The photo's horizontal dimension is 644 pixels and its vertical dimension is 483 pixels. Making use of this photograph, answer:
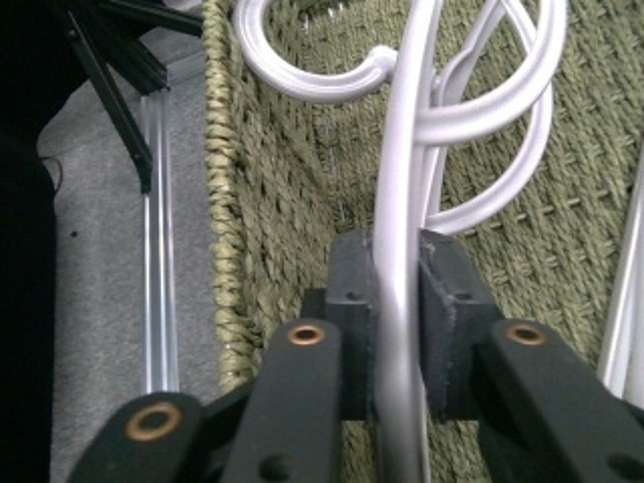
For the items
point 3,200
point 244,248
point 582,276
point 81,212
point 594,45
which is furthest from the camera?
point 81,212

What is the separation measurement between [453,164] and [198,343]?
0.82m

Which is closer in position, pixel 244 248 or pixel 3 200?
pixel 244 248

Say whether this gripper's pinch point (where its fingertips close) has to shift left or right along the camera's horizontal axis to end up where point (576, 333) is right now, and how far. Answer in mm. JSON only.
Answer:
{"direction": "right", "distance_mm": 90}

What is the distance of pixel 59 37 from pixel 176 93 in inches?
11.15

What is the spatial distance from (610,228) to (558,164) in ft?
0.13

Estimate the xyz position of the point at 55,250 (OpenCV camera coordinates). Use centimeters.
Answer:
(-66.5, 2.3, 112.5)

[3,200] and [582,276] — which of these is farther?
[3,200]

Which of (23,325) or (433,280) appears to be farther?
(23,325)

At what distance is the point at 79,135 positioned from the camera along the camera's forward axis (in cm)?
128.3

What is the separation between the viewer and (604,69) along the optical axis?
20.9cm

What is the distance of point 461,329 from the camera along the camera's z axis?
0.249 ft

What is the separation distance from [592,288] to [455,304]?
138 millimetres

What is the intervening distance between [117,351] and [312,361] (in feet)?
3.43

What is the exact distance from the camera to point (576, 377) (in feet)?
0.20

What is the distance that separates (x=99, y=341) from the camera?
1.01 m

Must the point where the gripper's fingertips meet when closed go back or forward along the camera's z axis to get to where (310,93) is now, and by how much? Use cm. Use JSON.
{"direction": "forward", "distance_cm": 4.5}

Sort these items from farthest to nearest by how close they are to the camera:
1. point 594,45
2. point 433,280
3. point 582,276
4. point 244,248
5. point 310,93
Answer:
point 594,45
point 582,276
point 310,93
point 244,248
point 433,280

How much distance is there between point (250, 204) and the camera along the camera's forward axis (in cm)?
12.3

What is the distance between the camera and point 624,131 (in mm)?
196

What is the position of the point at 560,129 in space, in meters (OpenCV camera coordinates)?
(0.117, -0.055, 0.207)

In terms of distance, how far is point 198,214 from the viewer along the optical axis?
1047 mm

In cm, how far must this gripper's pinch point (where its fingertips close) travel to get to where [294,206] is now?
6.2

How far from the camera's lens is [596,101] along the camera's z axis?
205mm

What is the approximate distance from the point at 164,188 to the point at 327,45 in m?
0.92

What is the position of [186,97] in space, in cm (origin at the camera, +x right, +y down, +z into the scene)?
(-36.7, -39.1, 120.5)

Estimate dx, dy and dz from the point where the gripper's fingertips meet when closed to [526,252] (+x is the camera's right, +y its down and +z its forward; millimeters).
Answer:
(77, -2, 81)
